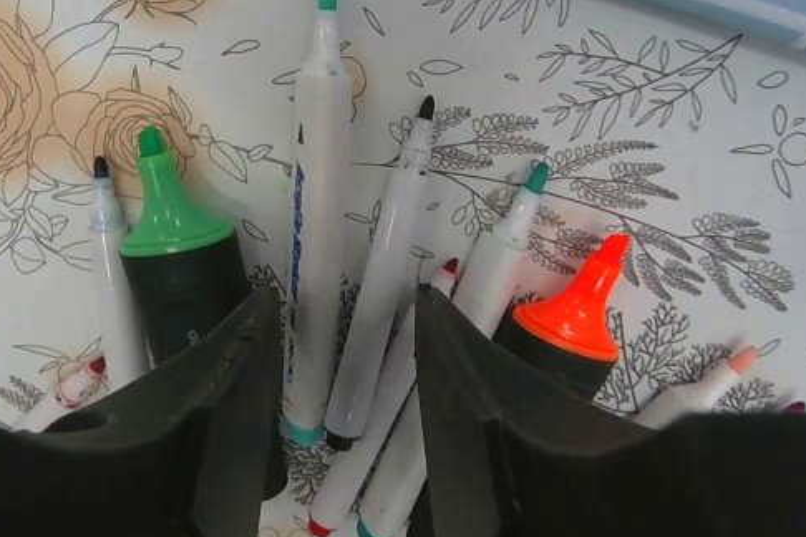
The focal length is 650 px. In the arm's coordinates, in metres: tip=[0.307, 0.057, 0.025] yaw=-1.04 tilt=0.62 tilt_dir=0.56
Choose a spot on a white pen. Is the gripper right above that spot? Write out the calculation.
White pen: pixel (388, 256)
Where the gripper would land: (349, 286)
Gap right in the image ≈ 0.010 m
Gap up in the image ≈ 0.007 m
Image right, in the arm's axes = (cos(yaw), sin(yaw)) = (cos(-1.04), sin(-1.04)) = (0.506, -0.862)
Image up, in the arm's axes = (-sin(yaw), cos(yaw)) = (0.862, 0.506)
Move = gap right · image right + gap up · image up = 0.010 · (0.506, -0.862) + 0.007 · (0.862, 0.506) = (0.011, -0.005) m
New position = tip + move = (0.307, 0.057) + (0.011, -0.005) = (0.318, 0.052) m
Length of the move = √(0.011² + (-0.005)²) = 0.012 m
Lined up (within 0.02 m)? 0.012 < 0.02, so yes
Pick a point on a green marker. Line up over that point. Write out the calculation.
Green marker: pixel (181, 259)
Where the gripper would land: (349, 286)
Gap right in the image ≈ -0.036 m
Gap up in the image ≈ 0.011 m
Image right, in the arm's axes = (cos(yaw), sin(yaw)) = (cos(-1.04), sin(-1.04)) = (0.506, -0.862)
Image up, in the arm's axes = (-sin(yaw), cos(yaw)) = (0.862, 0.506)
Move = gap right · image right + gap up · image up = -0.036 · (0.506, -0.862) + 0.011 · (0.862, 0.506) = (-0.009, 0.037) m
New position = tip + move = (0.307, 0.057) + (-0.009, 0.037) = (0.298, 0.094) m
Length of the move = √((-0.009)² + 0.037²) = 0.038 m
Lined up to begin with (within 0.02 m)? 0.038 ≥ 0.02, so no
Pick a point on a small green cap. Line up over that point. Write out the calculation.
Small green cap: pixel (536, 184)
Where the gripper would land: (349, 286)
Gap right in the image ≈ 0.045 m
Gap up in the image ≈ 0.025 m
Image right, in the arm's axes = (cos(yaw), sin(yaw)) = (cos(-1.04), sin(-1.04)) = (0.506, -0.862)
Image up, in the arm's axes = (-sin(yaw), cos(yaw)) = (0.862, 0.506)
Move = gap right · image right + gap up · image up = 0.045 · (0.506, -0.862) + 0.025 · (0.862, 0.506) = (0.044, -0.026) m
New position = tip + move = (0.307, 0.057) + (0.044, -0.026) = (0.351, 0.031) m
Length of the move = √(0.044² + (-0.026)²) = 0.051 m
Lined up to begin with (within 0.02 m)? 0.051 ≥ 0.02, so no
